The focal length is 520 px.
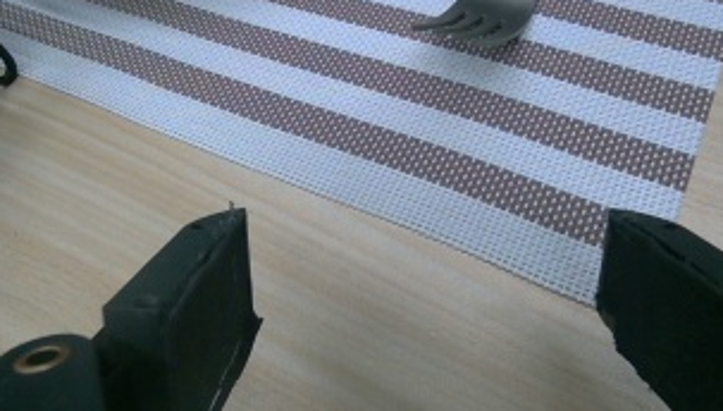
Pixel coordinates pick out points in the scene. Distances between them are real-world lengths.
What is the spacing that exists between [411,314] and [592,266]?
1.75 inches

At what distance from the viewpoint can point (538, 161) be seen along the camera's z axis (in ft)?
0.446

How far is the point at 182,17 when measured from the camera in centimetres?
18.4

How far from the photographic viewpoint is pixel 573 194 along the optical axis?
13.0cm

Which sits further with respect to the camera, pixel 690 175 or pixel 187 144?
pixel 187 144

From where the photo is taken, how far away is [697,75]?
0.141m

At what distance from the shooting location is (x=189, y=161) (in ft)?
0.507

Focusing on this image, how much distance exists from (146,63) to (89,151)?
0.036 meters

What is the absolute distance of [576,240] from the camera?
0.124 m

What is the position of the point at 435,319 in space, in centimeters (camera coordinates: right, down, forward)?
(1.8, 2.7, 12.2)

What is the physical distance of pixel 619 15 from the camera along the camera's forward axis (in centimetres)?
15.4

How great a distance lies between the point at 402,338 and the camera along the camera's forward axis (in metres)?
0.121

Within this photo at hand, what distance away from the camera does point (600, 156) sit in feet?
0.439

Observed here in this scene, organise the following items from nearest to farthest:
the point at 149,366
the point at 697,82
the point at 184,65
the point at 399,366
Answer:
the point at 149,366, the point at 399,366, the point at 697,82, the point at 184,65

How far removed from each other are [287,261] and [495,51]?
0.088 metres

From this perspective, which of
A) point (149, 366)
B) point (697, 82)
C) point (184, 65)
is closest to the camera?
point (149, 366)

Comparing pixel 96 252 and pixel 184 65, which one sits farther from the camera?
pixel 184 65

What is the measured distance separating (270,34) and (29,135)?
8.4cm

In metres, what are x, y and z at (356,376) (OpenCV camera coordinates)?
(-0.001, 0.039, 0.119)

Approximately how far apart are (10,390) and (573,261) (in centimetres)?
11.0

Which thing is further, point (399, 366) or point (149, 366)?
point (399, 366)

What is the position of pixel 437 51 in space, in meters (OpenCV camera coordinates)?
(0.024, -0.047, 0.159)
